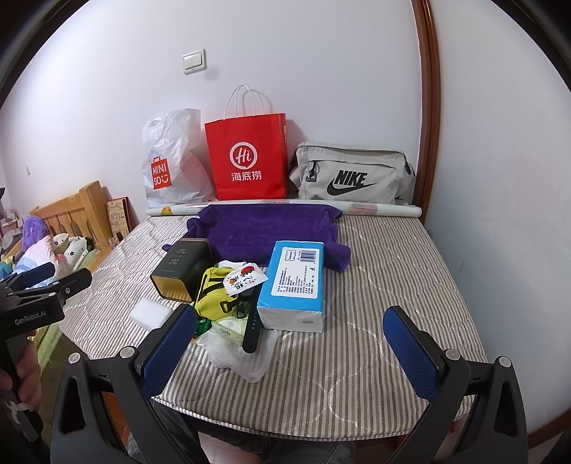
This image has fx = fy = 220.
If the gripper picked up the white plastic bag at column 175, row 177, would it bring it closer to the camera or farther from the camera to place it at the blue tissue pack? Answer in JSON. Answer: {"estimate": "closer"}
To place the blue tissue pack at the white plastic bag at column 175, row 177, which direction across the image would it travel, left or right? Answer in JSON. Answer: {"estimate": "left"}
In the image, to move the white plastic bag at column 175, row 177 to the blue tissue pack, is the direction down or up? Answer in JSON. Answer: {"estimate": "down"}
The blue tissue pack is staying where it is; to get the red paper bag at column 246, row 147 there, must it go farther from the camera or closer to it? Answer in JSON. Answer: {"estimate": "closer"}
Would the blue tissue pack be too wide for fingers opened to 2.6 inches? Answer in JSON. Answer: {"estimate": true}
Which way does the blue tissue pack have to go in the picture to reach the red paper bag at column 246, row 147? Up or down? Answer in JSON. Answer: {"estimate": "up"}
